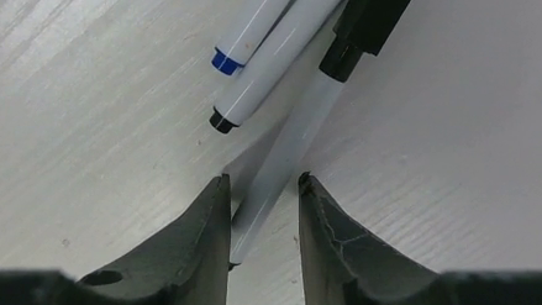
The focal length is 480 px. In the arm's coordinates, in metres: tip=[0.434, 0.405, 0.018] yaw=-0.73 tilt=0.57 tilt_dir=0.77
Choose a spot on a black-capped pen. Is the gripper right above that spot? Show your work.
Black-capped pen: at (371, 9)
Where the gripper would land: (265, 182)
Offset right in the picture ≈ 0.027 m
Offset up in the picture ≈ 0.054 m
Picture right, in the arm's axes = (cos(yaw), sin(yaw)) = (cos(-0.73), sin(-0.73)) = (0.745, -0.667)
Picture up, in the arm's axes = (-sin(yaw), cos(yaw)) = (0.667, 0.745)
Move = offset right × picture right + offset up × picture up = 0.027 × (0.745, -0.667) + 0.054 × (0.667, 0.745) = (0.056, 0.022) m
Goal = tip + move = (0.434, 0.405) + (0.056, 0.022) = (0.490, 0.427) m
Distance to move = √(0.056² + 0.022²) = 0.060 m
Lined up (within 0.02 m)? 0.060 ≥ 0.02, so no
